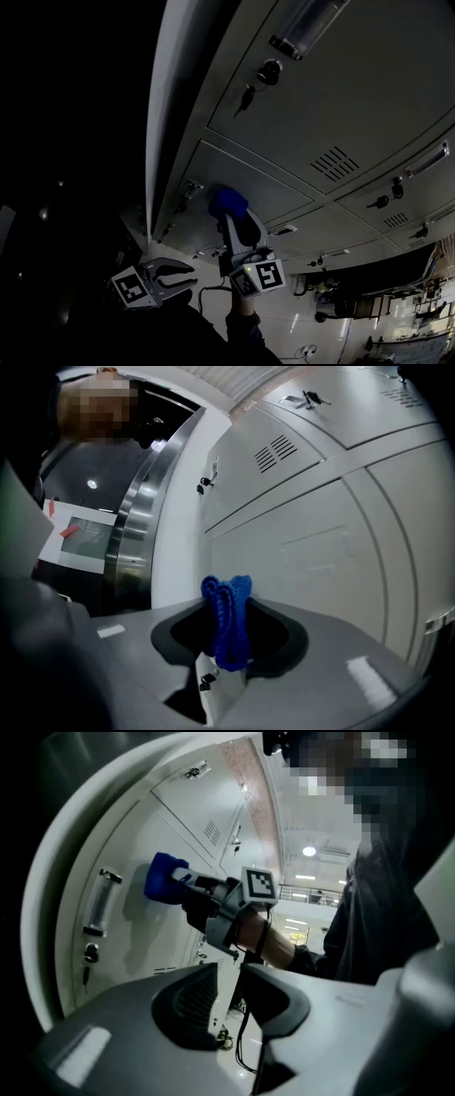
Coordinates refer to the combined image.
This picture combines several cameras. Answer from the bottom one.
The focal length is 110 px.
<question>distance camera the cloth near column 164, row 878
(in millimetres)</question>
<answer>Maybe 174 mm.</answer>
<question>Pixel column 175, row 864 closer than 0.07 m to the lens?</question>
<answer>no</answer>
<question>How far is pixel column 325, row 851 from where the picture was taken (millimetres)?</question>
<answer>Pixel column 325, row 851 sits about 3093 mm away.</answer>
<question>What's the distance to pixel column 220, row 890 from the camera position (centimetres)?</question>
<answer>Close to 18 cm.</answer>
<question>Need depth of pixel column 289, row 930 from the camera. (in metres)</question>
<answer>That's 4.58 m.</answer>
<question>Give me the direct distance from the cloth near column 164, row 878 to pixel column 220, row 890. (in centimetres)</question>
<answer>Close to 10 cm.</answer>
